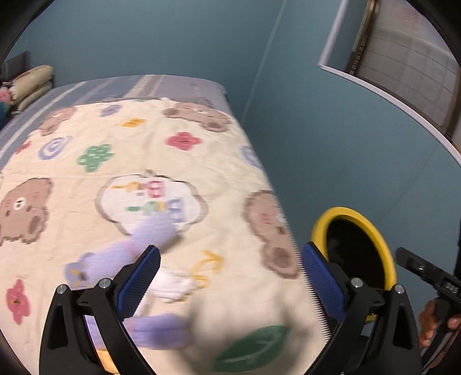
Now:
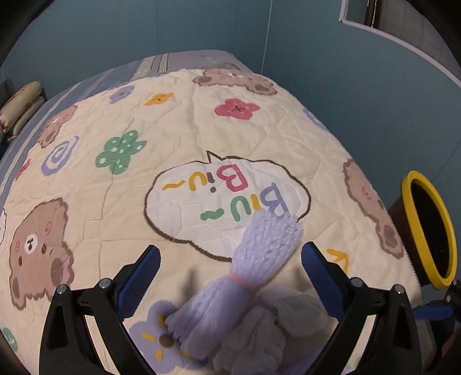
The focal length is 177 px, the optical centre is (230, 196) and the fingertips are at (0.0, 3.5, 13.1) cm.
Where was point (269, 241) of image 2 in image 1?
[150, 229]
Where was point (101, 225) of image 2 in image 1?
[70, 201]
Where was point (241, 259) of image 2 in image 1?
[133, 234]
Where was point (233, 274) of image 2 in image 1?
[125, 241]
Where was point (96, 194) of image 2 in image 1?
[72, 182]
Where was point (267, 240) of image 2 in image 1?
[150, 229]
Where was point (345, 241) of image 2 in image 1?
[226, 248]
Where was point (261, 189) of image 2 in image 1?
[170, 199]
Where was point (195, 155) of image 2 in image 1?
[138, 171]
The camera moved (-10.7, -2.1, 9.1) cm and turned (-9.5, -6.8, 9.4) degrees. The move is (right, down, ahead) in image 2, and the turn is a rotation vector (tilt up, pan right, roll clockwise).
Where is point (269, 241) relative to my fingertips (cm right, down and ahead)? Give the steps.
In image 1: (150, 229)
Lens distortion: too large to triangulate
Estimated depth ≈ 15.2 cm
Right of the camera ≈ 3.5 cm
Down from the camera ≈ 4.0 cm
Offset = (right, down, depth) - fingertips = (3.5, 4.0, 15.2) - (0.0, 3.5, 13.1) = (3.5, 0.5, 2.1) cm
Would closing now pinch that exact spot? no
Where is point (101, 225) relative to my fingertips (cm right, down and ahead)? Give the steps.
In image 1: (70, 201)
Lens distortion: too large to triangulate
Estimated depth ≈ 17.7 cm
Right of the camera ≈ -16.1 cm
Down from the camera ≈ 3.7 cm
Offset = (right, down, depth) - fingertips = (-16.1, 3.7, 17.7) - (0.0, 3.5, 13.1) = (-16.1, 0.2, 4.6) cm
Would closing now pinch that exact spot? no
